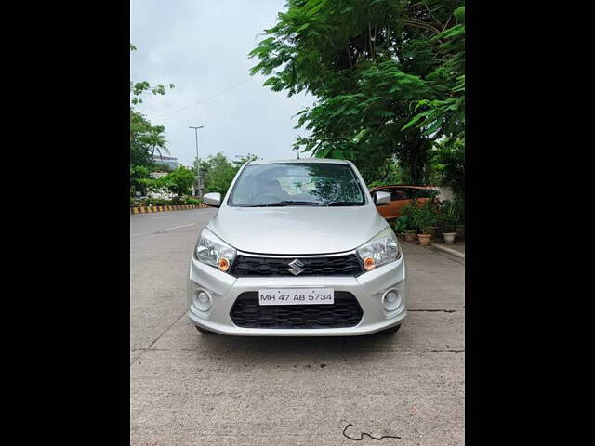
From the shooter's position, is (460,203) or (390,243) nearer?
(390,243)

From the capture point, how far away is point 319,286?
2.59m

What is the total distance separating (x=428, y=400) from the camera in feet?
7.53

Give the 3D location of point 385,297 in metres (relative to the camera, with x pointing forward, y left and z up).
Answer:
(2.77, -0.62, -0.53)

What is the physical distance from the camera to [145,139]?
28.7 metres

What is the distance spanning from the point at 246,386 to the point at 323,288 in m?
0.79

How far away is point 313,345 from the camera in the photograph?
306 centimetres

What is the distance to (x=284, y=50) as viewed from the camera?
7879mm

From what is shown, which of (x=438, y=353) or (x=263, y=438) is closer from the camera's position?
(x=263, y=438)

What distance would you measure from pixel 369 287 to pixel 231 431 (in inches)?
48.2

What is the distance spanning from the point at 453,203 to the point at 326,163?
6311mm

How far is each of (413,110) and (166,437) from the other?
6795 millimetres

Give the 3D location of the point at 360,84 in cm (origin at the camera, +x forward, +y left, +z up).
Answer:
(811, -129, 287)

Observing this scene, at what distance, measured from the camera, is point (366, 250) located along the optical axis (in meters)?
2.77

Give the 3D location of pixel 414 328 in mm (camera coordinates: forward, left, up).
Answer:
(3475, -1032, -933)

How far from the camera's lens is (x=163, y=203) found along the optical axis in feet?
117

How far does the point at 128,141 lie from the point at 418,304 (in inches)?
151

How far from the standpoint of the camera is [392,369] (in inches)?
106

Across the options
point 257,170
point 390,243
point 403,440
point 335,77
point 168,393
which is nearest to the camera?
point 403,440

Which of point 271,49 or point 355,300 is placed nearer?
point 355,300

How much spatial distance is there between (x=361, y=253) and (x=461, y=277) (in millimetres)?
3406

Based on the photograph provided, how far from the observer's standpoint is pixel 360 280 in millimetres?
2662

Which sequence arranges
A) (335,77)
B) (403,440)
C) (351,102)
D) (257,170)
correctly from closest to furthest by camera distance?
(403,440)
(257,170)
(351,102)
(335,77)
